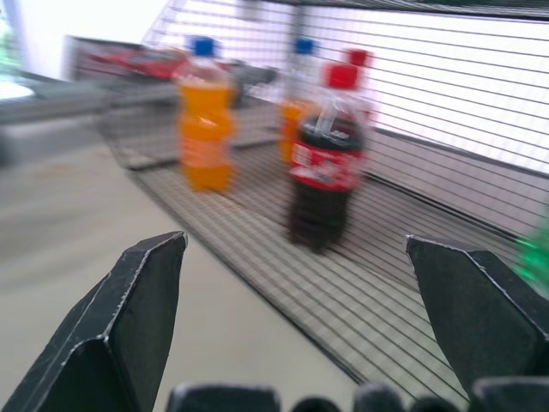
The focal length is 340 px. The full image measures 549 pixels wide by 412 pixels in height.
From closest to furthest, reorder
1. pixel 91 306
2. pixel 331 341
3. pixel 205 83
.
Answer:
pixel 91 306 < pixel 331 341 < pixel 205 83

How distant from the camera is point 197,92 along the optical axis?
13.69 inches

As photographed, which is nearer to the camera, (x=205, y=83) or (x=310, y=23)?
(x=205, y=83)

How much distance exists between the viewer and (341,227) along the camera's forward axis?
1.052 feet

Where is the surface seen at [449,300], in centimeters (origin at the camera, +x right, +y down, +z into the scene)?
(4.3, 2.3, 8.1)

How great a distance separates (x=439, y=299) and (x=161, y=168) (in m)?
0.398

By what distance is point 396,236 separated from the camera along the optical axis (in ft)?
1.148

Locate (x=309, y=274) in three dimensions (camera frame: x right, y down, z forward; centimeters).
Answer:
(3.2, 5.7, 28.4)

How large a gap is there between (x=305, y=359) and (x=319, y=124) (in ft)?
0.566

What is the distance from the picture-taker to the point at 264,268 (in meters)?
0.285

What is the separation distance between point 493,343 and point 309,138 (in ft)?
0.728

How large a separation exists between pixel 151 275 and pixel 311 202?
22.6 cm

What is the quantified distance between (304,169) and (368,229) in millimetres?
122

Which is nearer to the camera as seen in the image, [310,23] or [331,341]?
[331,341]

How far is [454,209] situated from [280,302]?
0.895 feet

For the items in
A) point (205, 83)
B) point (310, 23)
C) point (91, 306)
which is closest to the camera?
point (91, 306)

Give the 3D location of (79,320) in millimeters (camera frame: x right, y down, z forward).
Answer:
(-34, 20, 60)

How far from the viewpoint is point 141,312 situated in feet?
0.223

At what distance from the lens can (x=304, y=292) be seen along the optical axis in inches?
10.41

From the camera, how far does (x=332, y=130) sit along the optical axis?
0.892 feet

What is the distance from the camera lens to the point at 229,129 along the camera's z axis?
0.388 metres

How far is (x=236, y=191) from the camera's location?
39.8cm

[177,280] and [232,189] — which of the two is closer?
[177,280]
